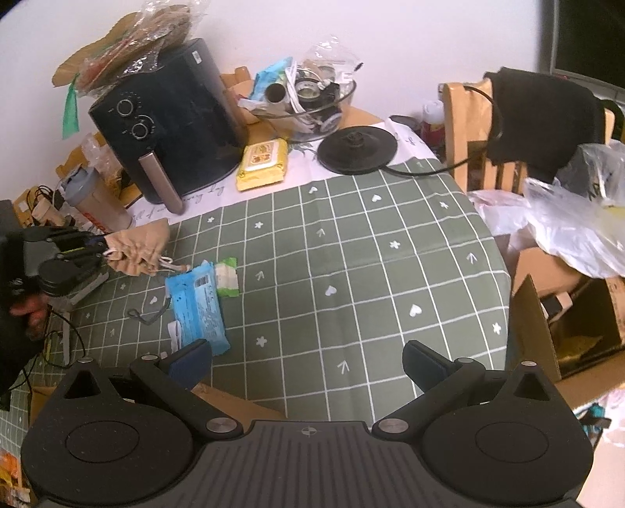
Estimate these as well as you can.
What's the distance from my viewpoint to the chair at (x=459, y=127) (m)?
=> 0.397
Where along the depth axis is the yellow wipes pack at (x=263, y=164), counting from the camera (m)?
=> 0.504
I wonder if the blue wipes packet at (x=197, y=309) is further away from the camera than the spot at pixel (x=357, y=45). Return a boolean.
=> false
Estimate how far from the lens the small green-white packet at (x=227, y=276) is. In m, please.
=> 0.414
The black air fryer at (x=168, y=125) — depth (m)?
=> 0.430
Would you say the cup at (x=96, y=201) is behind the pouch at (x=143, y=248), depth-wise, from the camera's view? Return a boolean.
=> true
Guess how far the spot at pixel (x=243, y=68) is from the lens. In m, please.
=> 0.635
Please give distance of the pouch at (x=143, y=248) from the chair at (x=459, y=127). In m, please.
=> 0.508
